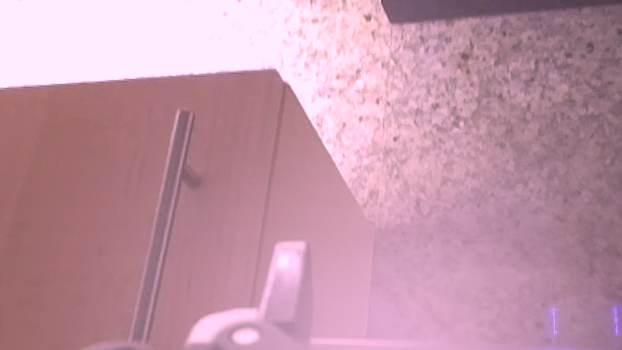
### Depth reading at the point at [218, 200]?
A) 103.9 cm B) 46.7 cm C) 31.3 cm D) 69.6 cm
B

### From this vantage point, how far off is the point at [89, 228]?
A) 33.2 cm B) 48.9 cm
B

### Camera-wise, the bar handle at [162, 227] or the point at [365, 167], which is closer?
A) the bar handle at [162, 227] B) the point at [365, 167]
A

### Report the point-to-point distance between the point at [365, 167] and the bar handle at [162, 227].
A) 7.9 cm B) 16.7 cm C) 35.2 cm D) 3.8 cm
C

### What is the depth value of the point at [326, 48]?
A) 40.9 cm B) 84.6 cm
B

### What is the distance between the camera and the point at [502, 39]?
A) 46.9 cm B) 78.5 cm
B

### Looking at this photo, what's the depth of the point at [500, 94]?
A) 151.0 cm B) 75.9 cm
B

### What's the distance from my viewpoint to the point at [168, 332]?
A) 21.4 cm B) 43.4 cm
B

